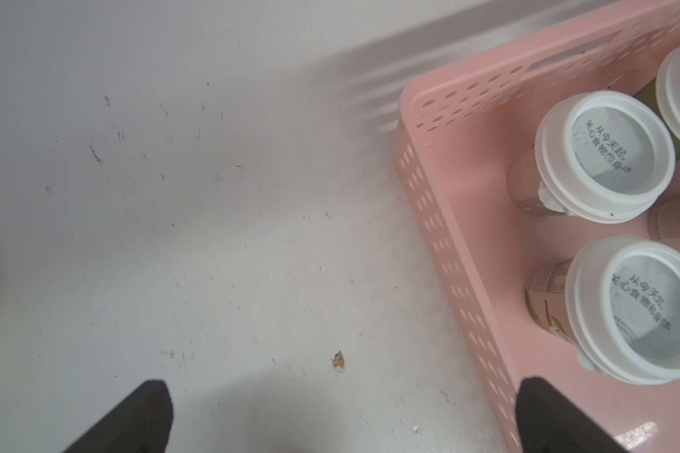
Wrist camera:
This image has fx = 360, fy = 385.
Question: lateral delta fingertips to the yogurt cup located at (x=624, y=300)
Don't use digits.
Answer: Six inches to the right

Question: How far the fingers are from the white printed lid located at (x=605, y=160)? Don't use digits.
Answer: Eight inches

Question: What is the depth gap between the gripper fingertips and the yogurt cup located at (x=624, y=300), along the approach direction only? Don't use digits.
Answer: Three inches

